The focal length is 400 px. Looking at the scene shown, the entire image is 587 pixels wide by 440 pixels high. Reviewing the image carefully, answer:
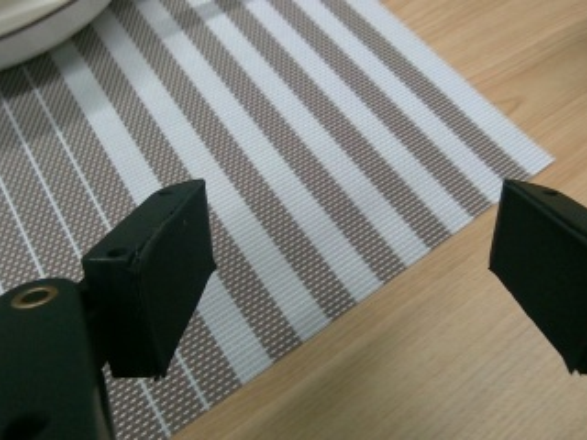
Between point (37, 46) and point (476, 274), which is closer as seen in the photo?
point (476, 274)

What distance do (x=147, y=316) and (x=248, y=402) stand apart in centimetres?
6.4

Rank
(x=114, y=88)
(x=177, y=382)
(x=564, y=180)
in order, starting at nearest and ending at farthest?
1. (x=177, y=382)
2. (x=564, y=180)
3. (x=114, y=88)

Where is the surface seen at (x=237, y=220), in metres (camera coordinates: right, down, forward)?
(-0.020, 0.000, 0.149)

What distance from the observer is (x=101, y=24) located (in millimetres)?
195

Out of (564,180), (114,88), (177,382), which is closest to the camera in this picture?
(177,382)

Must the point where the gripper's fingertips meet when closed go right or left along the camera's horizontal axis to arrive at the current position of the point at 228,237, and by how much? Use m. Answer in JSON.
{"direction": "left", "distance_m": 0.037}

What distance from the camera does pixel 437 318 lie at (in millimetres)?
132

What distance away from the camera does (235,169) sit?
0.16 metres

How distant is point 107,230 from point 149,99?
0.199 ft

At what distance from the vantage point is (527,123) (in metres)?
0.17

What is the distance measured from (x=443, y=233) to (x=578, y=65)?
0.401 feet

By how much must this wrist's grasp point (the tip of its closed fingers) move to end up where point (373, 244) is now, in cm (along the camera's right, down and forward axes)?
(1.5, 1.4, 3.7)

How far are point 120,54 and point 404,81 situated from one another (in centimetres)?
13.0

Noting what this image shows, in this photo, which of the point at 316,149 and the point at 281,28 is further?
the point at 281,28

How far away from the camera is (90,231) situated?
14.9 centimetres

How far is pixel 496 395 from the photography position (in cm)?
12.1

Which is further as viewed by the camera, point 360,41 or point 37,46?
point 360,41

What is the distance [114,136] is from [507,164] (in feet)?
0.53

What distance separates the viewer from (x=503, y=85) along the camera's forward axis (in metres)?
0.18

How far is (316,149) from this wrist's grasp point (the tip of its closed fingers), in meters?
0.06

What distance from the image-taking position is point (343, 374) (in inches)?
4.95

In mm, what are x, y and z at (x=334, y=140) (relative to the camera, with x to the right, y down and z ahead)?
(17, -33, 164)

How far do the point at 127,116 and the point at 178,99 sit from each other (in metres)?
0.02

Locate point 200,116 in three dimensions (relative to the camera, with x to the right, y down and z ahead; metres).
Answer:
(-0.038, -0.043, 0.171)

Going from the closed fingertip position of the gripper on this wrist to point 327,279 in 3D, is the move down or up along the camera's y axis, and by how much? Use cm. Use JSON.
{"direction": "down", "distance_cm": 2.5}

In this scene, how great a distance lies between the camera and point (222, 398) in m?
0.12
